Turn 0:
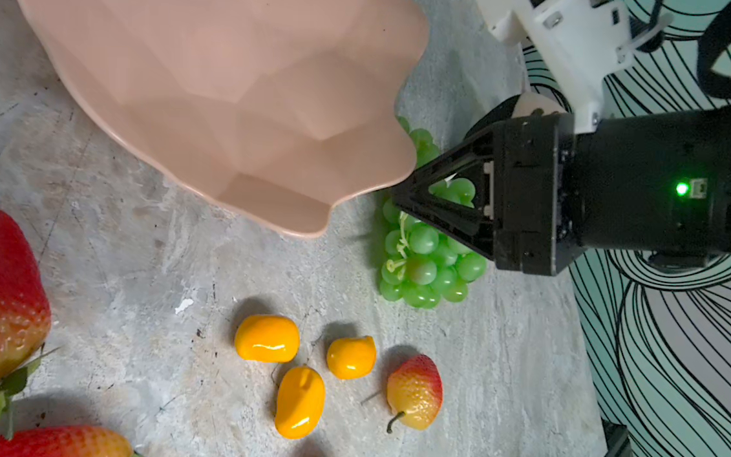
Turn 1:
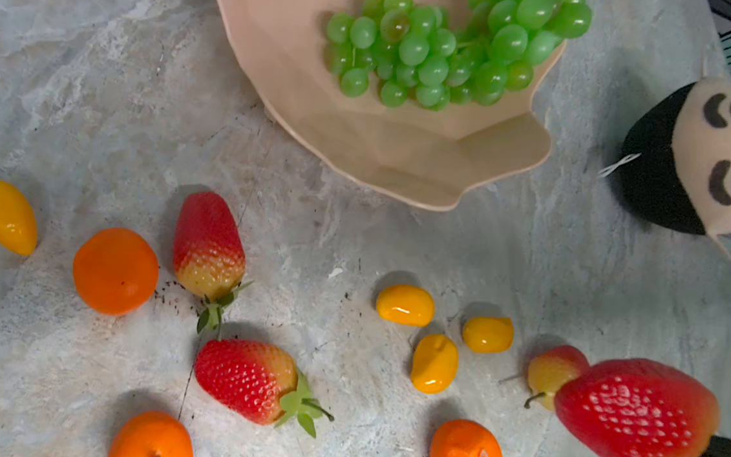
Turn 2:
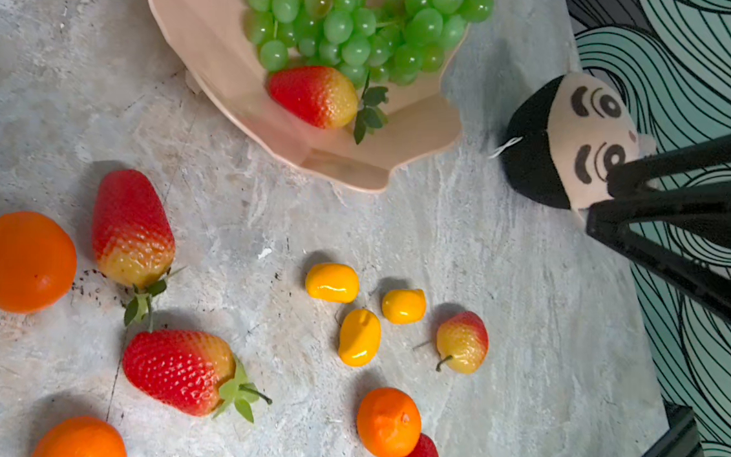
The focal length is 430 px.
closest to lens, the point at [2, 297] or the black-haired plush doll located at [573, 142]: point at [2, 297]
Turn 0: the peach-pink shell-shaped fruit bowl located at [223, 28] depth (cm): 25.6
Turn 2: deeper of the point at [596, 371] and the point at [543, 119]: point at [596, 371]
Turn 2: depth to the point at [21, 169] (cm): 18.6
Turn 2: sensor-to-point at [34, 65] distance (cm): 20.0
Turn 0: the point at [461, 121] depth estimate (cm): 46.8
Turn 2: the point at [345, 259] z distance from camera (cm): 31.9
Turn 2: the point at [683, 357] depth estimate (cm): 66.5
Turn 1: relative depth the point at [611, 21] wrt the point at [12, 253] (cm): 31.7
